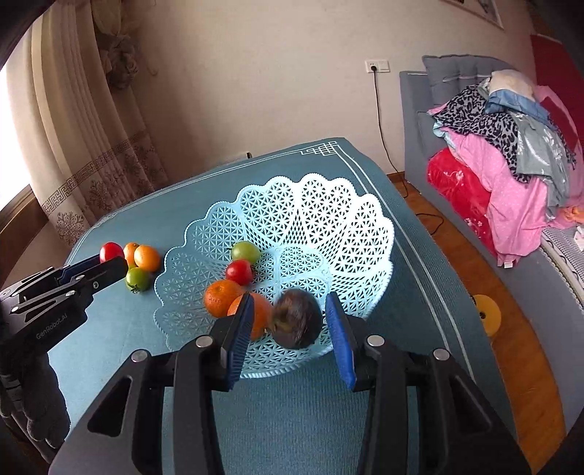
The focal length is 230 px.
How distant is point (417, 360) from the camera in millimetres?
66

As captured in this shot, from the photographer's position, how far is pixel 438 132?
103.4cm

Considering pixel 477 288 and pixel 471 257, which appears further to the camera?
pixel 471 257

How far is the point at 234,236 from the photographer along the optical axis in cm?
26.1

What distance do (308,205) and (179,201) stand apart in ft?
1.05

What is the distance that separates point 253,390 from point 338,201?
19.1cm

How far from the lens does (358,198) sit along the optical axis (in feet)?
0.65

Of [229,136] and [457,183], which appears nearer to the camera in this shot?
[457,183]

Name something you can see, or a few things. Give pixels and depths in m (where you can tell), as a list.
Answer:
- small red tomato [239, 272]: 0.209 m
- green tomato [245, 251]: 0.231 m
- grey sofa [412, 121]: 1.189 m
- dark brown round fruit [298, 318]

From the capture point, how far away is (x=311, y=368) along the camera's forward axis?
0.495 feet

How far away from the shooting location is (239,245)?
234 mm

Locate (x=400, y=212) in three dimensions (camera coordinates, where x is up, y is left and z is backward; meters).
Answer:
(0.037, -0.140, -0.259)

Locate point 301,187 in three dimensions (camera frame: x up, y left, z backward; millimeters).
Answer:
(61, -13, -247)

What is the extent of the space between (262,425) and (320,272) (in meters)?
0.15

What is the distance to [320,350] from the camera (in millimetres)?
111

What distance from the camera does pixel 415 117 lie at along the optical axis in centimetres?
114.9

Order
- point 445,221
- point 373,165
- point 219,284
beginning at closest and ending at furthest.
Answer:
point 219,284, point 373,165, point 445,221

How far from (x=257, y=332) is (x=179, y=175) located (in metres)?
1.52
